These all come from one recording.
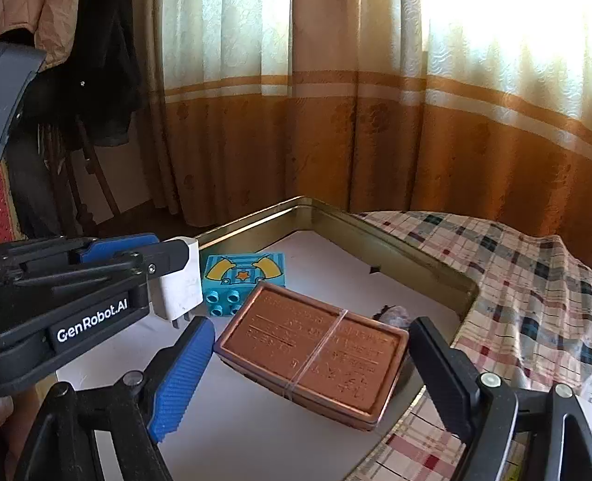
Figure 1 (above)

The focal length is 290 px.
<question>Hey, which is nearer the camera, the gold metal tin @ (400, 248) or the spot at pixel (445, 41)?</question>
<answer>That would be the gold metal tin @ (400, 248).</answer>
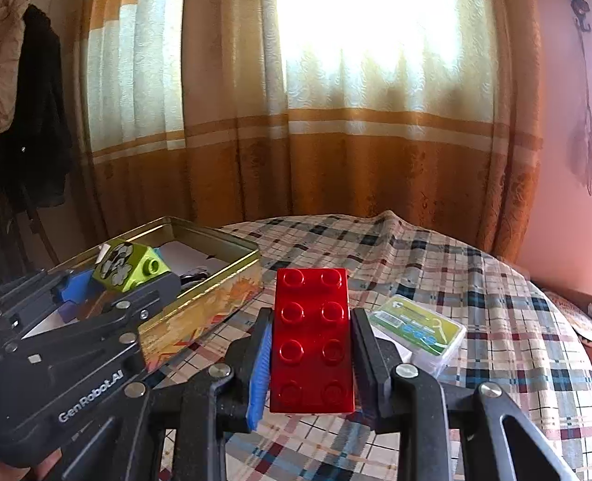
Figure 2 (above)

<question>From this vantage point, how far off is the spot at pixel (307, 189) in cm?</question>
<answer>Around 74.6 cm.</answer>
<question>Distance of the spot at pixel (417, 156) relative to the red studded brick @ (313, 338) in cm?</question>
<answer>Roughly 58.9 cm.</answer>
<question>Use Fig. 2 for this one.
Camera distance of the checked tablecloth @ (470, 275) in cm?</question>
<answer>Estimated at 28.8 cm.</answer>
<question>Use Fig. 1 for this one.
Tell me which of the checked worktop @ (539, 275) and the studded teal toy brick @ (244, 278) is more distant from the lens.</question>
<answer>The checked worktop sits farther back.</answer>
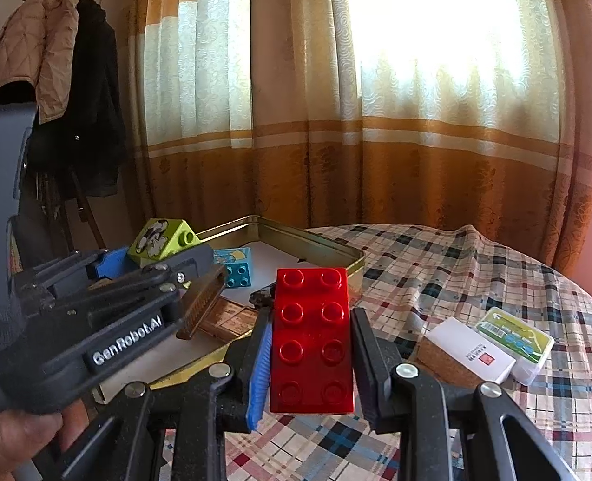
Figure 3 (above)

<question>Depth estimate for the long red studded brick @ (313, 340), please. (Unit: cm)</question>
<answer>10.3 cm.</answer>
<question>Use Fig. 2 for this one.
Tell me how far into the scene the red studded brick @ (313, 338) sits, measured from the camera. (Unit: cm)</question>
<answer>It's about 10.3 cm away.</answer>
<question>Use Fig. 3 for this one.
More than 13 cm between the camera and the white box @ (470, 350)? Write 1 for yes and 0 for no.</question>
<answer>1</answer>
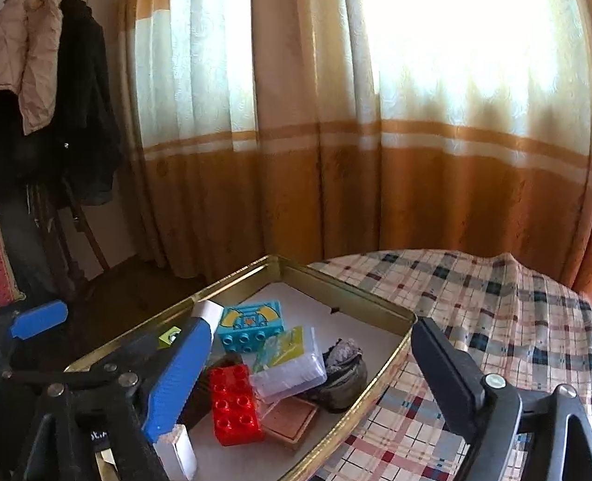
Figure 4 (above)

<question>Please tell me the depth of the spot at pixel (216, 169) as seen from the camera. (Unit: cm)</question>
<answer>99.0 cm from the camera.</answer>
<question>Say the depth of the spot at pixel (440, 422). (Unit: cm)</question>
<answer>Looks like 18.0 cm.</answer>
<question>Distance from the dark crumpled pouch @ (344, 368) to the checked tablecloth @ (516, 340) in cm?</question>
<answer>Estimated: 21.2 cm.</answer>
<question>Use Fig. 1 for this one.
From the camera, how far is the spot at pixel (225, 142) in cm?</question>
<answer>Estimated at 97.8 cm.</answer>
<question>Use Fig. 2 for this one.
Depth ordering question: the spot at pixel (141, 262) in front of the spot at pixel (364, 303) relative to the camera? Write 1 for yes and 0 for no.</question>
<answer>1</answer>
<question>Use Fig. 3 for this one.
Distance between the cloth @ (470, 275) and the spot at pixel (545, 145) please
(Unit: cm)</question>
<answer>43.4 cm or so.</answer>
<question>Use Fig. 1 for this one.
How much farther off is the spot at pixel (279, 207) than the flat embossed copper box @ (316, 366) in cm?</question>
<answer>Around 17.6 cm, I think.</answer>
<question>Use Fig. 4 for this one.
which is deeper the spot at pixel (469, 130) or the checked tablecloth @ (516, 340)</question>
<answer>The spot at pixel (469, 130), by depth.</answer>
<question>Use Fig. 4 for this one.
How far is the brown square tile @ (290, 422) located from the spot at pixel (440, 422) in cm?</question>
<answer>Straight line: 12.6 cm.</answer>
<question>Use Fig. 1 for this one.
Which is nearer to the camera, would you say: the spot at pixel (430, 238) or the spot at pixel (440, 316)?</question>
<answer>The spot at pixel (440, 316) sits closer.</answer>
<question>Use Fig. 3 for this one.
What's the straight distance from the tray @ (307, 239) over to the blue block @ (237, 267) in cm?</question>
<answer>Just about 10.0 cm.</answer>
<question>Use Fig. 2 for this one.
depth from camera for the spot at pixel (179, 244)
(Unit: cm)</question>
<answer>It's 40.2 cm away.</answer>
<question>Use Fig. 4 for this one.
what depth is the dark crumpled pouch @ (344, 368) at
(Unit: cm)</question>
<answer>Roughly 20.3 cm.</answer>
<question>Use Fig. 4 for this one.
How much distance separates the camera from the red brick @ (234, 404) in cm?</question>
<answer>It's 17.3 cm away.</answer>
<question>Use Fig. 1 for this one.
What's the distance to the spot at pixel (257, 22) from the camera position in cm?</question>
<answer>Looks like 71.5 cm.</answer>
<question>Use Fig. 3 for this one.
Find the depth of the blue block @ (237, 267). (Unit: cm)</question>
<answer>Approximately 31.2 cm.</answer>
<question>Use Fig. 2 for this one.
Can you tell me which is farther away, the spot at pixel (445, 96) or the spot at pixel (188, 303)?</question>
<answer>I think the spot at pixel (445, 96).</answer>
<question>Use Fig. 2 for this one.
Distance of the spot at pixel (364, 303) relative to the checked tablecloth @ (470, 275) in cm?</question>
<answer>The distance is about 13.5 cm.</answer>
